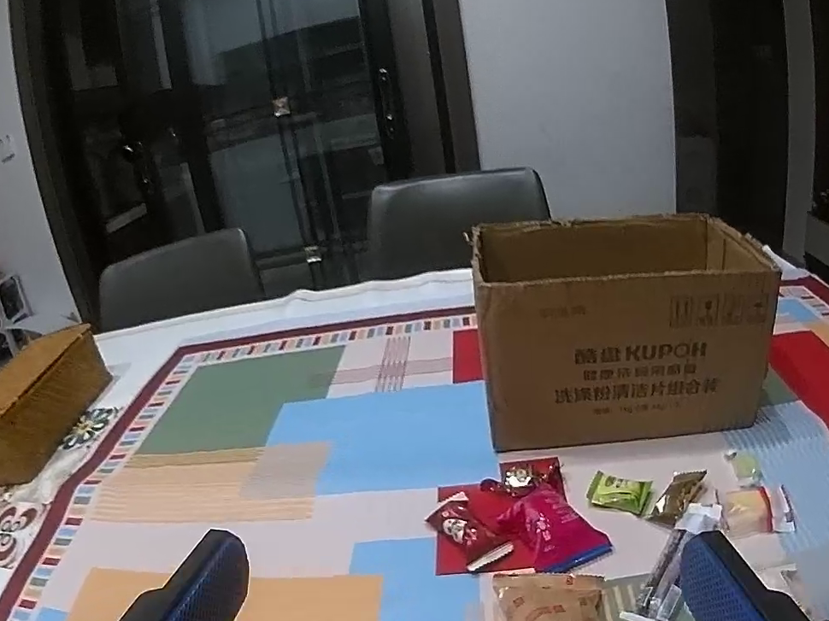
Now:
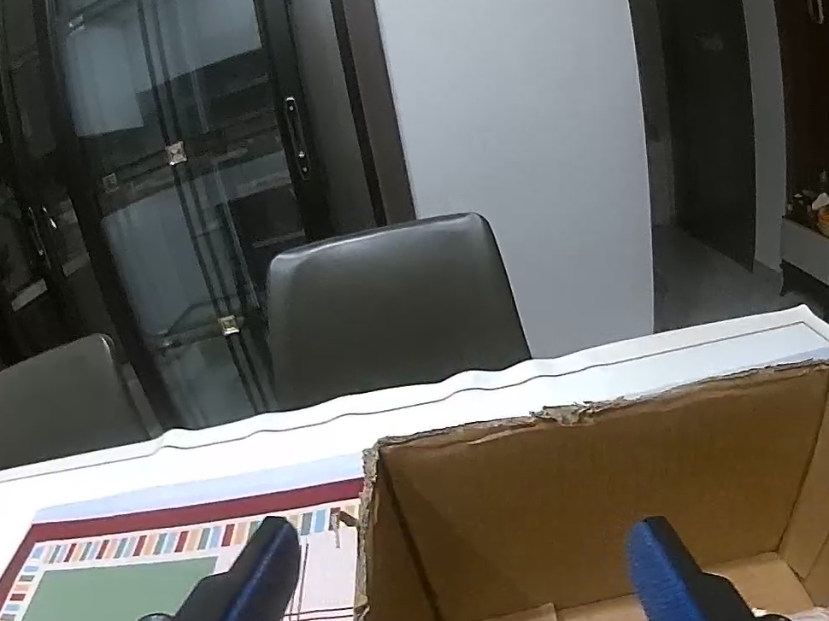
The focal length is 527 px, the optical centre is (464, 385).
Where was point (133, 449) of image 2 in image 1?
[267, 303]
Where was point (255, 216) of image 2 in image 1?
[346, 167]
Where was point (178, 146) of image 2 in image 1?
[283, 101]
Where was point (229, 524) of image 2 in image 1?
[353, 331]
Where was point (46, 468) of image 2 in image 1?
[188, 318]
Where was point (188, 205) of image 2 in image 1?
[288, 151]
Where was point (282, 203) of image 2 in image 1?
[370, 160]
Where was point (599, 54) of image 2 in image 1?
[640, 55]
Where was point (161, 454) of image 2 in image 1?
[291, 303]
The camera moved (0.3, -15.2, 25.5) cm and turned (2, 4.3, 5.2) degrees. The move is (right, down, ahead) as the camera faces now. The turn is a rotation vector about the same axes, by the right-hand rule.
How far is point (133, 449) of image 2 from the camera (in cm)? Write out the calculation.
Match in image 1: (267, 303)
Lens distortion: too large to triangulate
Depth ≈ 54.7 cm
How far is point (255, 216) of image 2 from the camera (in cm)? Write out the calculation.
Match in image 1: (346, 167)
Lens distortion: too large to triangulate
Depth ≈ 125.3 cm
